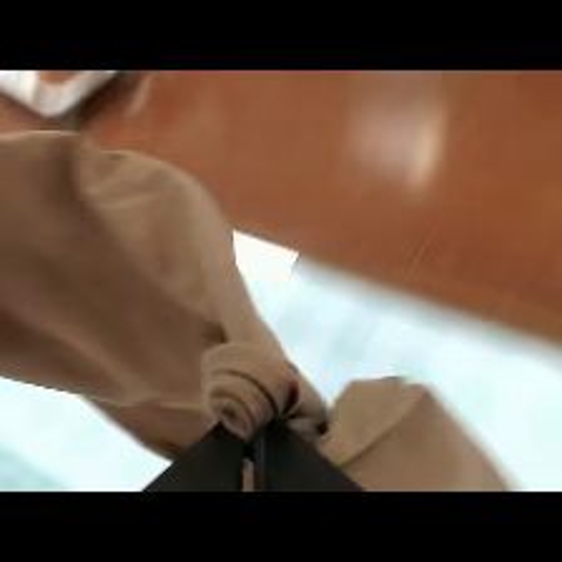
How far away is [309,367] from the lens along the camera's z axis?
655 millimetres

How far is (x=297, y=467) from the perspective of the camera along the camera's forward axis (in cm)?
14.4

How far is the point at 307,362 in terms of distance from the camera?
66.0cm

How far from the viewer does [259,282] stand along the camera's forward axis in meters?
0.729

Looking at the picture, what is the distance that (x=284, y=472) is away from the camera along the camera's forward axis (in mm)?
143

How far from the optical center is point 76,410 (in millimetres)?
715

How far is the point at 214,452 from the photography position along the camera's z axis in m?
0.153
